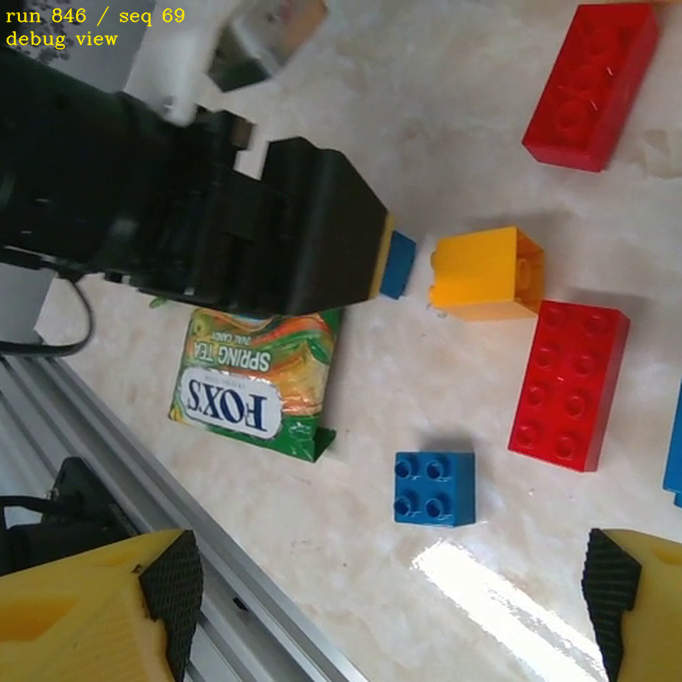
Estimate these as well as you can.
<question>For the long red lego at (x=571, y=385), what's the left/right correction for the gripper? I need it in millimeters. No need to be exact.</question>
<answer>right 70mm</answer>
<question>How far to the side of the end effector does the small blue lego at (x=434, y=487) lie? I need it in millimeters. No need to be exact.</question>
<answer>right 19mm</answer>
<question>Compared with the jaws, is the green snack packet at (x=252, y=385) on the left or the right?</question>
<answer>left</answer>
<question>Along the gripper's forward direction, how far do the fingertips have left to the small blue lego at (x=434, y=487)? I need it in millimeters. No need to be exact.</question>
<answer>roughly 124mm</answer>
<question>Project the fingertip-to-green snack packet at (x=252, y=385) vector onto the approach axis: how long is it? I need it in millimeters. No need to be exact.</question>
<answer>roughly 203mm</answer>
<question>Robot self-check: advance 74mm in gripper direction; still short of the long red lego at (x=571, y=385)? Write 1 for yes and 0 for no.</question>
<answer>1</answer>
